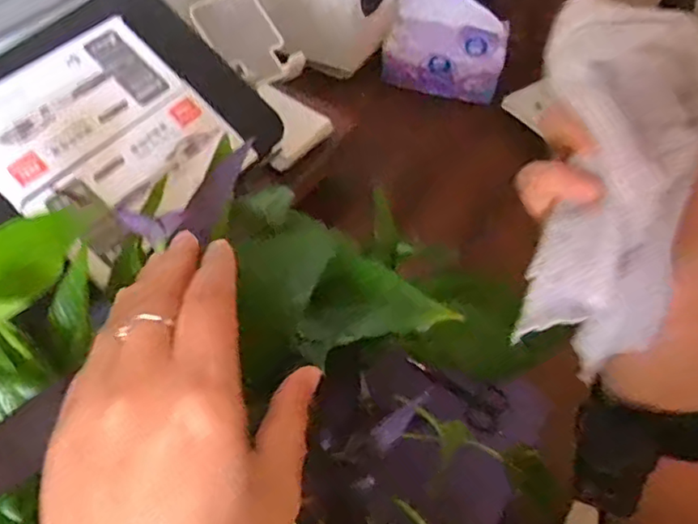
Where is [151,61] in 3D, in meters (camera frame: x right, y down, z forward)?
(-0.144, -0.144, 0.422)

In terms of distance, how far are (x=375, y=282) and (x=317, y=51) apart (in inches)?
19.41

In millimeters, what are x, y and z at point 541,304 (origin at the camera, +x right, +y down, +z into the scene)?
(79, 18, 254)

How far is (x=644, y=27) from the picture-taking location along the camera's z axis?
0.23 metres

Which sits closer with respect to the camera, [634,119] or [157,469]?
[157,469]

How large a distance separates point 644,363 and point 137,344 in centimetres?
24.9

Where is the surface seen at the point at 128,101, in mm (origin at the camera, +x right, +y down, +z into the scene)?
(-155, -112, 406)

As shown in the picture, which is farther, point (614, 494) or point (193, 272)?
point (614, 494)

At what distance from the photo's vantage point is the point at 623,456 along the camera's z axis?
0.34m

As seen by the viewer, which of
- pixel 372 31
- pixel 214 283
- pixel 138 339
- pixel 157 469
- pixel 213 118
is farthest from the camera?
pixel 372 31

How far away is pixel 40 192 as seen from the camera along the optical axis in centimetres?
35.9

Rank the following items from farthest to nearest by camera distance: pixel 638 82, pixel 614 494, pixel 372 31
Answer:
pixel 372 31 → pixel 614 494 → pixel 638 82

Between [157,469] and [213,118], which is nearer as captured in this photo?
[157,469]

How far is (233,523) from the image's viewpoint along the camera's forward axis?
169mm

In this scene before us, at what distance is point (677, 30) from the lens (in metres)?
0.23

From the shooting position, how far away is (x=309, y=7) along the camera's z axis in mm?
687

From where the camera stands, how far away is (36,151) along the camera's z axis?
0.36 metres

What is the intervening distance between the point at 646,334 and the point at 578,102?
0.353 feet

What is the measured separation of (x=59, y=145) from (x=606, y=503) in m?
0.40

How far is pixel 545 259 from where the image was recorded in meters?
0.26

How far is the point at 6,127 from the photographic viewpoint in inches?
14.18

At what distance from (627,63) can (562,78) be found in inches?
0.88

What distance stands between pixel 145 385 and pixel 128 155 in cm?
25.5
